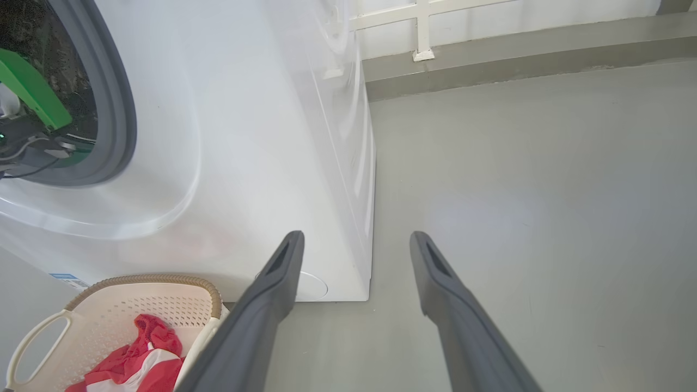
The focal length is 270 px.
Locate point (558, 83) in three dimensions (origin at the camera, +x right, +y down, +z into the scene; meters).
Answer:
(0.612, -0.329, 0.753)

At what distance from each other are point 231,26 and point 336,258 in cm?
24.7

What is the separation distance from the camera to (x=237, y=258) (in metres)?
0.34

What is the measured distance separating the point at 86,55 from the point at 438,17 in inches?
39.77

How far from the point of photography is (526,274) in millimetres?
396

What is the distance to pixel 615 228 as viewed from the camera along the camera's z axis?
40.4 centimetres

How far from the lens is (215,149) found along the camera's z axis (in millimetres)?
217

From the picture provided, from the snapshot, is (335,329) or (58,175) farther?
(335,329)

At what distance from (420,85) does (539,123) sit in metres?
0.37

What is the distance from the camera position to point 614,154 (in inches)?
20.25

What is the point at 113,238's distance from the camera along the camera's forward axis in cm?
33.6

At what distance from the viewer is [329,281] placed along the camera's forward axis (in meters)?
0.36

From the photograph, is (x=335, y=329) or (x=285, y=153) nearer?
(x=285, y=153)

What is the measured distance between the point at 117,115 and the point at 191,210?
4.28 inches

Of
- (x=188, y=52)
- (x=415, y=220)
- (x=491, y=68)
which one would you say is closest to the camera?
(x=188, y=52)

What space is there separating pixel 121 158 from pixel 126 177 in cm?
3.2

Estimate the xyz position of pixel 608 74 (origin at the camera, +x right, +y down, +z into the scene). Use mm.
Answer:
(754, -351, 730)

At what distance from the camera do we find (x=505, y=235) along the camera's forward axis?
45.2 centimetres

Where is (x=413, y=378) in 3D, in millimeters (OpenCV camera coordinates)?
(80, 228, 326)

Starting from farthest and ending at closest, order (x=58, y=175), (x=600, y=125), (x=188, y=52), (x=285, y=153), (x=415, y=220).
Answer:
(x=600, y=125) > (x=415, y=220) > (x=58, y=175) > (x=285, y=153) > (x=188, y=52)

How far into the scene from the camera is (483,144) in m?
0.64

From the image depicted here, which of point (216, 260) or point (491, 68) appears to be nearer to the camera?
point (216, 260)

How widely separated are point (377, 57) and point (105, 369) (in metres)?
1.09
